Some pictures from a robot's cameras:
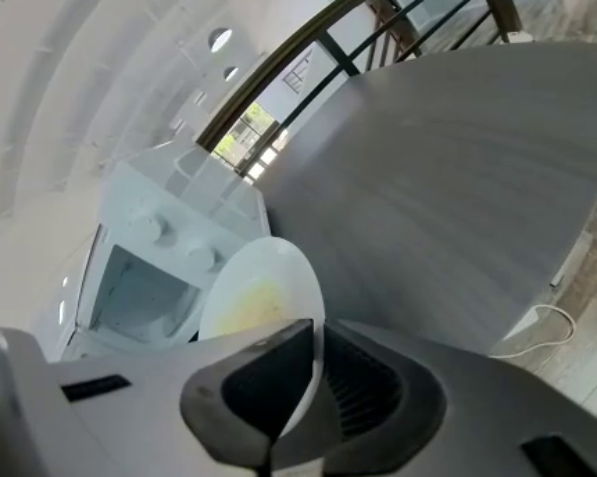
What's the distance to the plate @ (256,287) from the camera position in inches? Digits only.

6.5

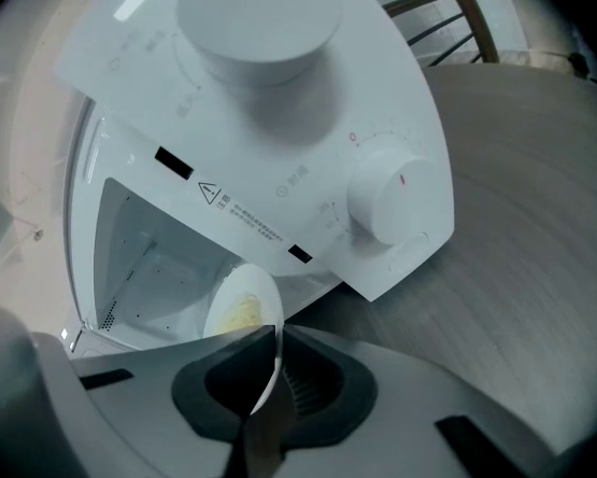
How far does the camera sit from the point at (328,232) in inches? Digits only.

3.4

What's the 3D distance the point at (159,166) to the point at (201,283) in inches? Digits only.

15.2

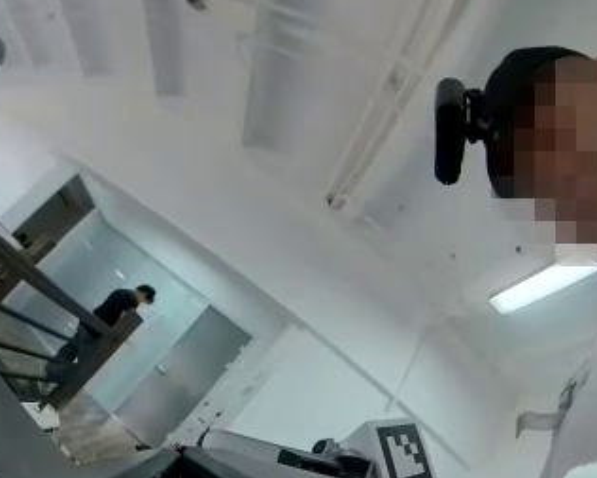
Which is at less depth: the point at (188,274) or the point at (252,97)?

point at (252,97)

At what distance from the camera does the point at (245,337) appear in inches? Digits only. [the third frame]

169.4

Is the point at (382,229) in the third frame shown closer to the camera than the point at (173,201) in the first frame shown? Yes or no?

no

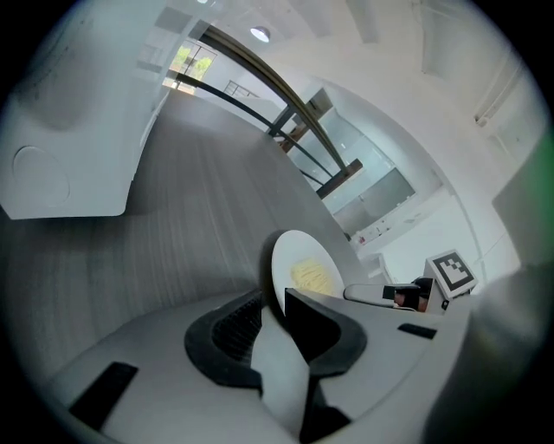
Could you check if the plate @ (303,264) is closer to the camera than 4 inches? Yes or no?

no

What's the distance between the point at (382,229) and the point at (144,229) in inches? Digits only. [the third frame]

129.0

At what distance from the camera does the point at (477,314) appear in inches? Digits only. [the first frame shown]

4.5

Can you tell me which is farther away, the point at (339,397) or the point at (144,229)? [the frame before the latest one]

point at (144,229)

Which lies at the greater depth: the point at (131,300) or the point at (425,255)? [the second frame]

point at (131,300)

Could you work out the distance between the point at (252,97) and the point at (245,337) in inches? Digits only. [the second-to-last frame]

130.3

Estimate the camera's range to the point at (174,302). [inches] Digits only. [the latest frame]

2.7

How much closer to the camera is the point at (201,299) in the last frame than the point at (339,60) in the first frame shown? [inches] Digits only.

26.1

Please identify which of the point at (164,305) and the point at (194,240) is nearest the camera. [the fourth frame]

point at (164,305)

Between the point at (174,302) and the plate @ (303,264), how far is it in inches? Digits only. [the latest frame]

5.9

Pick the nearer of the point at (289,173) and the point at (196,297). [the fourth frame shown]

point at (196,297)

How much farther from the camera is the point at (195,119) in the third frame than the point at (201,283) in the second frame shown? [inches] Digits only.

130.2

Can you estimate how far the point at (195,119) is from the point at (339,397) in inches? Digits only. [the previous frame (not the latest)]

144.9

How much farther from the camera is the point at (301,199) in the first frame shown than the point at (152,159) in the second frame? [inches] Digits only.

13.7

